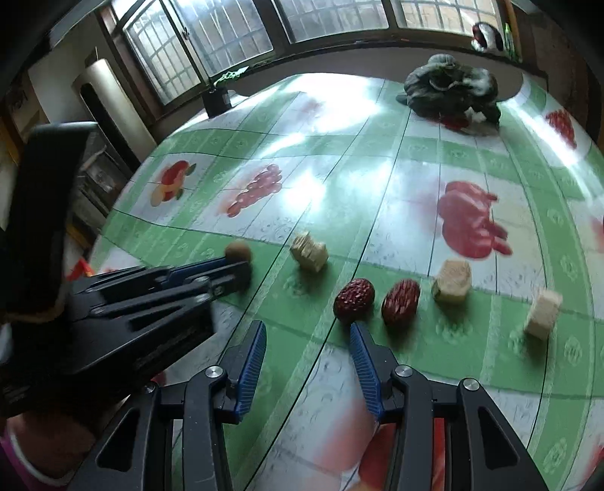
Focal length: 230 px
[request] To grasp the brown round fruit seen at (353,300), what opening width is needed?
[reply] roughly 19 mm
